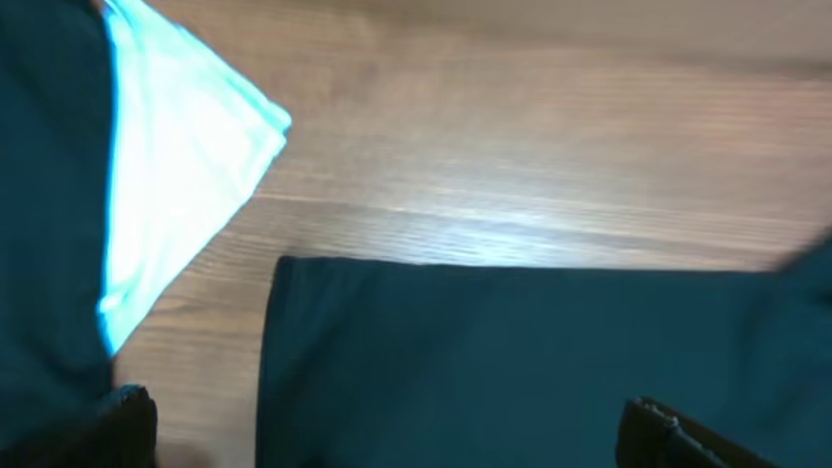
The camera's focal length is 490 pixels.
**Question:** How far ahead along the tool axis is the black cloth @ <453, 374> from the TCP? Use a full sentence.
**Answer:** In the pointing direction, the distance still to close between the jaws and the black cloth @ <453, 374> is 21 centimetres.

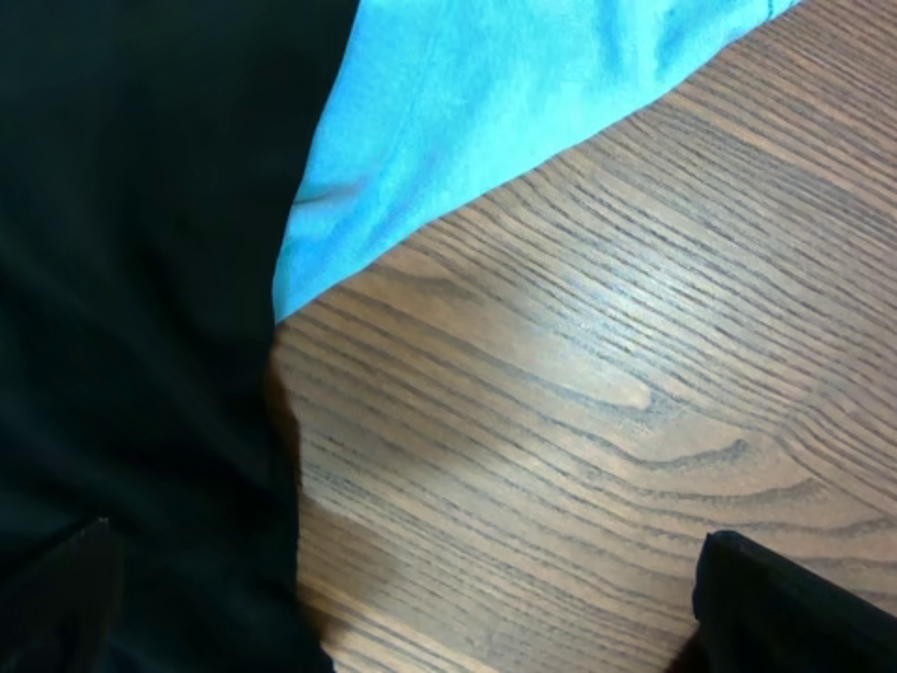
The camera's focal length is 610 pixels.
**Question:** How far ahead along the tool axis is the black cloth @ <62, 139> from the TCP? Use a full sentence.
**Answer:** In the pointing direction, the distance still to close between the jaws and the black cloth @ <62, 139> is 13 centimetres.

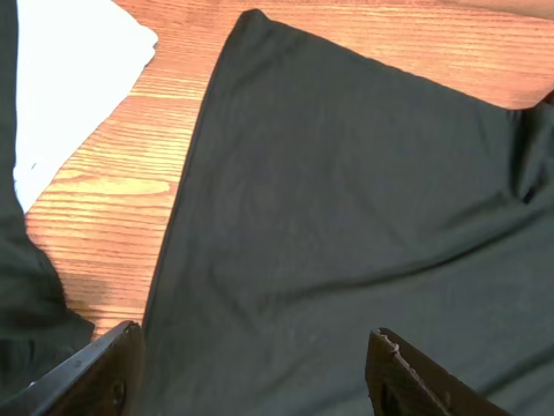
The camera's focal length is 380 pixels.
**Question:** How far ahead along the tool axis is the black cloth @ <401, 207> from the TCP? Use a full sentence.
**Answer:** In the pointing direction, the distance still to close between the jaws and the black cloth @ <401, 207> is 29 centimetres.

